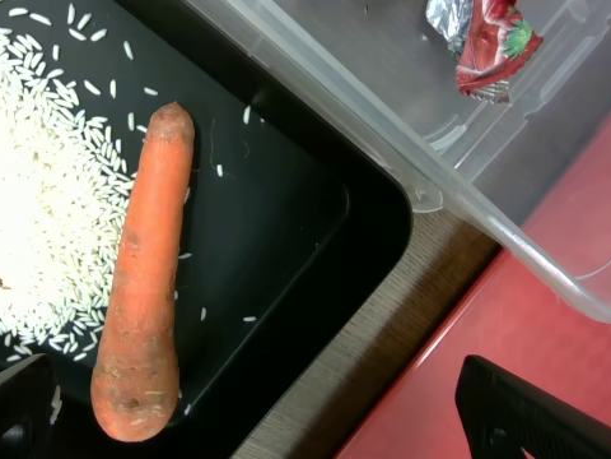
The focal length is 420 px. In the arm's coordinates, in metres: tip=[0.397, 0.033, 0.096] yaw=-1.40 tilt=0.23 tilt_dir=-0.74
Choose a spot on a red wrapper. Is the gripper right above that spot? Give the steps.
Red wrapper: at (504, 42)
Going straight down, the gripper lands at: (219, 234)
Offset right in the image ≈ 0.108 m
Offset up in the image ≈ 0.082 m
Image right, in the arm's axes = (cos(yaw), sin(yaw)) = (cos(-1.40), sin(-1.40)) = (0.170, -0.985)
Image up, in the arm's axes = (-sin(yaw), cos(yaw)) = (0.985, 0.170)
Move = offset right · image right + offset up · image up = 0.108 · (0.170, -0.985) + 0.082 · (0.985, 0.170) = (0.099, -0.092) m
Target = tip + move = (0.397, 0.033) + (0.099, -0.092) = (0.496, -0.059) m
Length of the move = √(0.099² + (-0.092)²) = 0.135 m
Lined up (within 0.02 m)? 0.135 ≥ 0.02, so no
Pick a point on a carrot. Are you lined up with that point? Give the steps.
Carrot: at (134, 389)
Going straight down, the gripper lands at: (219, 234)
Offset right in the image ≈ -0.040 m
Offset up in the image ≈ -0.054 m
Image right, in the arm's axes = (cos(yaw), sin(yaw)) = (cos(-1.40), sin(-1.40)) = (0.170, -0.985)
Image up, in the arm's axes = (-sin(yaw), cos(yaw)) = (0.985, 0.170)
Move = offset right · image right + offset up · image up = -0.040 · (0.170, -0.985) + (-0.054) · (0.985, 0.170) = (-0.060, 0.030) m
Target = tip + move = (0.397, 0.033) + (-0.060, 0.030) = (0.337, 0.063) m
Length of the move = √((-0.060)² + 0.030²) = 0.067 m
Lined up (within 0.02 m)? 0.067 ≥ 0.02, so no
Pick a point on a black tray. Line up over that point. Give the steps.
Black tray: at (298, 225)
Going straight down, the gripper lands at: (219, 234)
Offset right in the image ≈ 0.038 m
Offset up in the image ≈ 0.003 m
Image right, in the arm's axes = (cos(yaw), sin(yaw)) = (cos(-1.40), sin(-1.40)) = (0.170, -0.985)
Image up, in the arm's axes = (-sin(yaw), cos(yaw)) = (0.985, 0.170)
Move = offset right · image right + offset up · image up = 0.038 · (0.170, -0.985) + 0.003 · (0.985, 0.170) = (0.009, -0.037) m
Target = tip + move = (0.397, 0.033) + (0.009, -0.037) = (0.406, -0.004) m
Length of the move = √(0.009² + (-0.037)²) = 0.038 m
Lined up before moving (within 0.02 m)? 0.038 ≥ 0.02, so no
